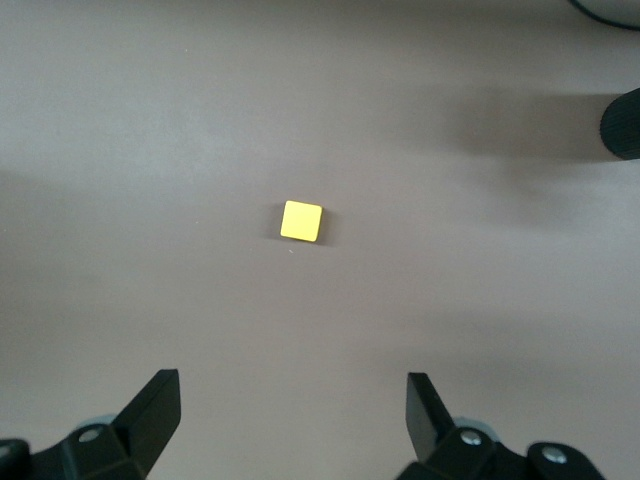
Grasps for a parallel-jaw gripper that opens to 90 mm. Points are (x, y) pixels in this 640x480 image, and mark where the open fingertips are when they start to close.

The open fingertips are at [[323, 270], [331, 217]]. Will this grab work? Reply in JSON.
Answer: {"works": false, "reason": "slips"}

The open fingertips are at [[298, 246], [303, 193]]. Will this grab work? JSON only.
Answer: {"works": true}

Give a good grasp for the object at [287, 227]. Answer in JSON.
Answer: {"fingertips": [[279, 216], [326, 224]]}

